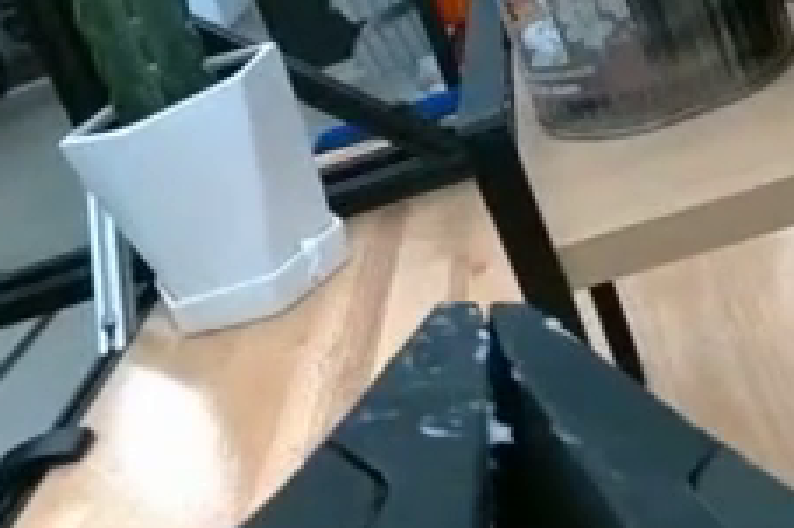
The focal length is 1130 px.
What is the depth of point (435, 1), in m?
2.876
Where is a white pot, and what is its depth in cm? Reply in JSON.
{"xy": [201, 176], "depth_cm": 65.7}
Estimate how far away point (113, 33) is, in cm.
67.1
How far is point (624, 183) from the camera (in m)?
0.274
